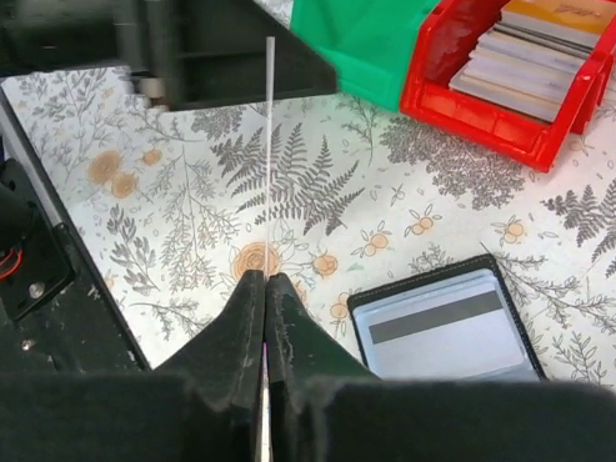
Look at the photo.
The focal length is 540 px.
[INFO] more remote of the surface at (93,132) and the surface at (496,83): surface at (93,132)
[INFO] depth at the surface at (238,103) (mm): 256
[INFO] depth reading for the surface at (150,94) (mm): 244
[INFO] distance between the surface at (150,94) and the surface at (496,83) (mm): 284
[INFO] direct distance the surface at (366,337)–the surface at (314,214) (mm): 115
